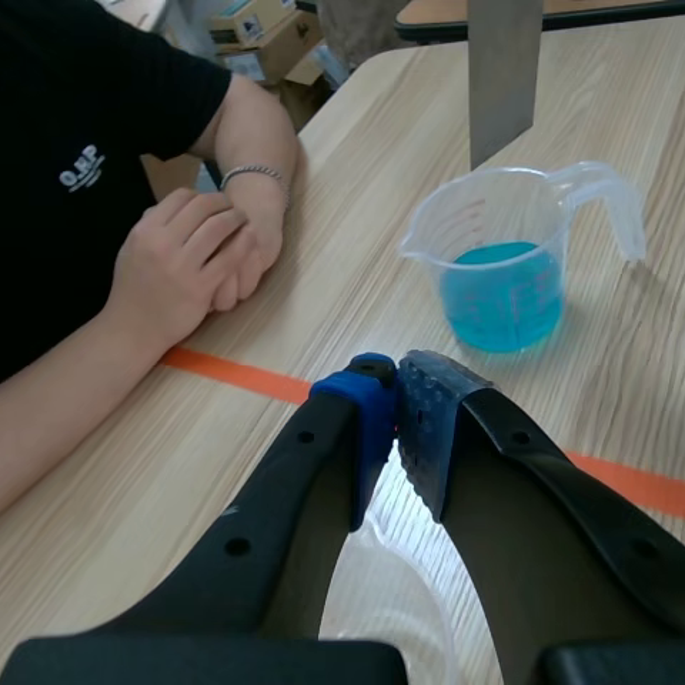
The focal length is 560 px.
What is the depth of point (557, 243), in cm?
30.0
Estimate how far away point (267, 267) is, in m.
0.466
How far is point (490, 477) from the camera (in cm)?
8.9
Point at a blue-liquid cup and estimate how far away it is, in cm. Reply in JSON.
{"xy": [488, 234], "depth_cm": 37.9}
